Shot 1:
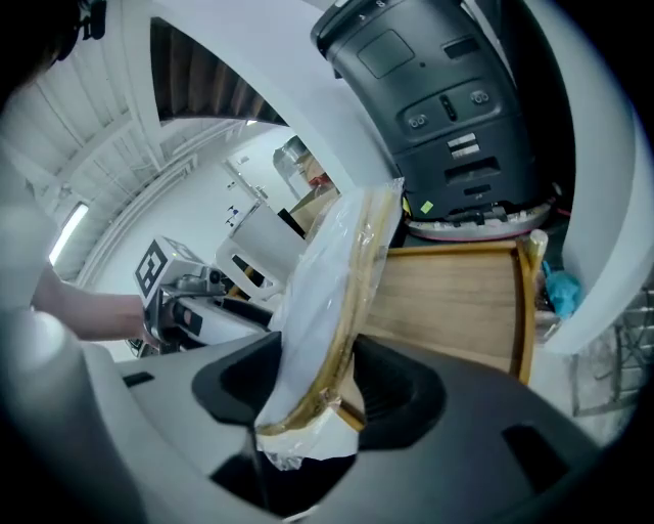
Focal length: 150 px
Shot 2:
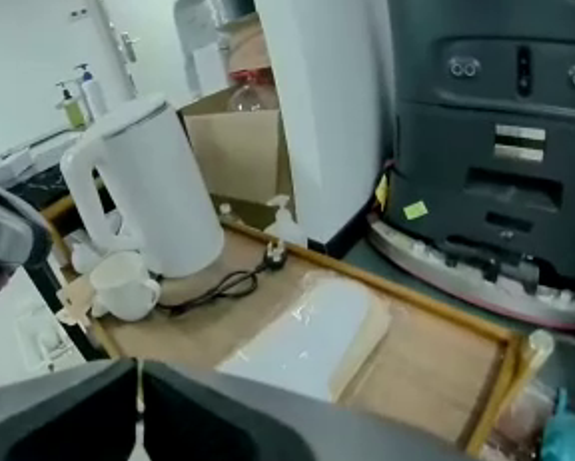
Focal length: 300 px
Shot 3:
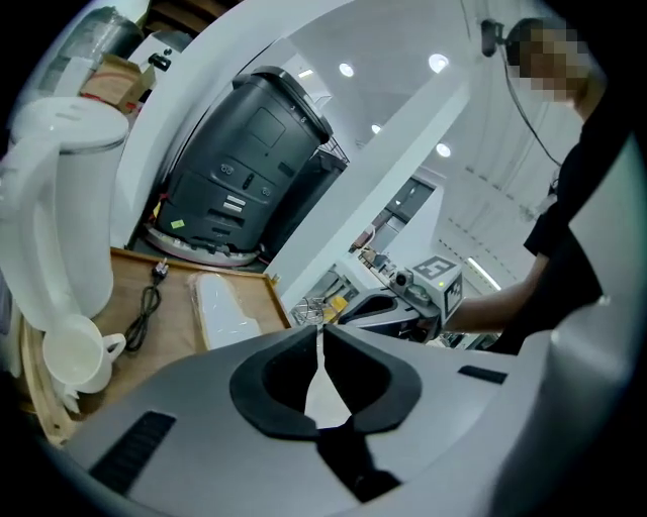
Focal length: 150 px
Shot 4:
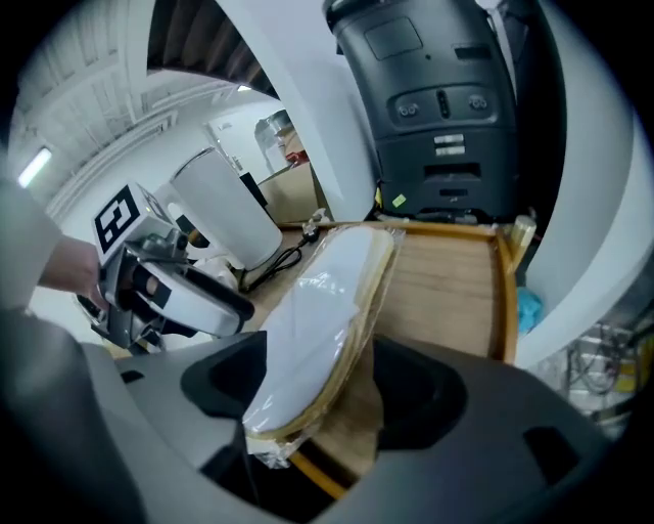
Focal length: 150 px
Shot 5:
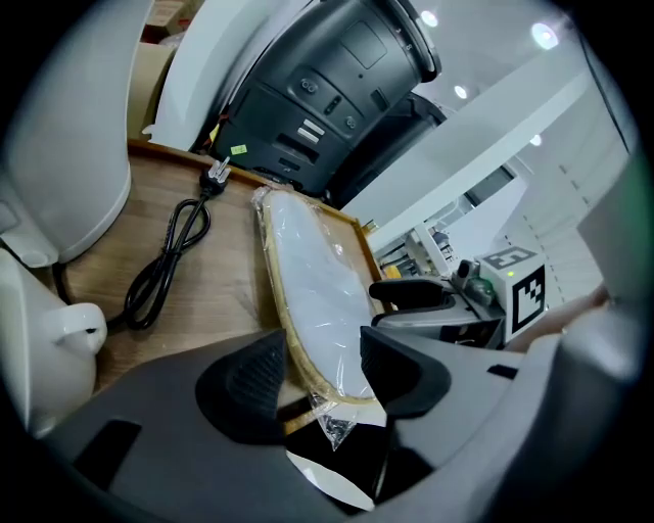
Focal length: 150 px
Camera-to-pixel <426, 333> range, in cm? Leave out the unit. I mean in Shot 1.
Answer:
16.7
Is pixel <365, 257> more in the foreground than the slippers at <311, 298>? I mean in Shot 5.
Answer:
No
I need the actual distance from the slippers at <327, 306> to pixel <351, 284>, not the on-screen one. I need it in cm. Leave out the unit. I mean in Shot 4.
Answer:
3.3
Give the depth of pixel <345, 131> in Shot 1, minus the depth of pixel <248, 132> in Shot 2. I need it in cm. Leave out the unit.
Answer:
-26.8
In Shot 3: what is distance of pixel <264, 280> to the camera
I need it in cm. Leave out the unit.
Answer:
46.6
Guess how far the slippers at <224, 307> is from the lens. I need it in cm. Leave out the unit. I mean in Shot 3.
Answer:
27.2
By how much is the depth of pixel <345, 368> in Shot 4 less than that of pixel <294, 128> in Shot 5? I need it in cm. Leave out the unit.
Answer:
37.1
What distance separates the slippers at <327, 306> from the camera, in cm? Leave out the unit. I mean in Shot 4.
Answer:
14.4
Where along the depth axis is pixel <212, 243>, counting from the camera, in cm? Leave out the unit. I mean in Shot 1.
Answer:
245.5
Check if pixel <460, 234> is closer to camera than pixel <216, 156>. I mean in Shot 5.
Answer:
No
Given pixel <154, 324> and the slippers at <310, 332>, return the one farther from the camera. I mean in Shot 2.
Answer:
pixel <154, 324>
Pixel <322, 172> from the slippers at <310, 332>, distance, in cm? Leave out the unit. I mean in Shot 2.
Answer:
53.8
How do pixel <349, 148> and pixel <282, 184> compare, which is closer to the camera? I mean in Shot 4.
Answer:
pixel <349, 148>
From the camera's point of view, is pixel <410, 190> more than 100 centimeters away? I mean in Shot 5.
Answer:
No
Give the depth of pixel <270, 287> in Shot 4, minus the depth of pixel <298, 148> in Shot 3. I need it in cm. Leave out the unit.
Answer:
-42.5
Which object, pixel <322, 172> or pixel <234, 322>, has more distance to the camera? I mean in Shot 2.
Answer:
pixel <322, 172>
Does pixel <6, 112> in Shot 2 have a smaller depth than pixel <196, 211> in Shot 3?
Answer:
No
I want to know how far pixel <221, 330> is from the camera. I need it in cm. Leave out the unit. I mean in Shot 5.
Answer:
10.9
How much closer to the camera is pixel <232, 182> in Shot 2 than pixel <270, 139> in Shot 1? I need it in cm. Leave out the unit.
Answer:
209.7
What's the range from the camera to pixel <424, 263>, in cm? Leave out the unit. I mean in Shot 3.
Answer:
22.0
